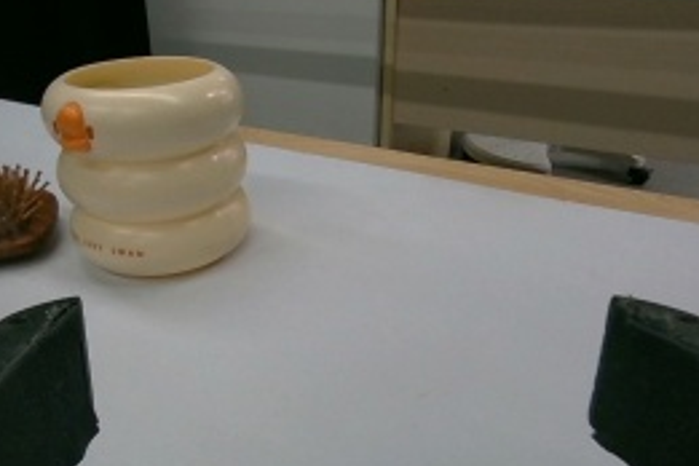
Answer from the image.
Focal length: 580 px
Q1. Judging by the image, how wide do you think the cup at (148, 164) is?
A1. 0.099 m

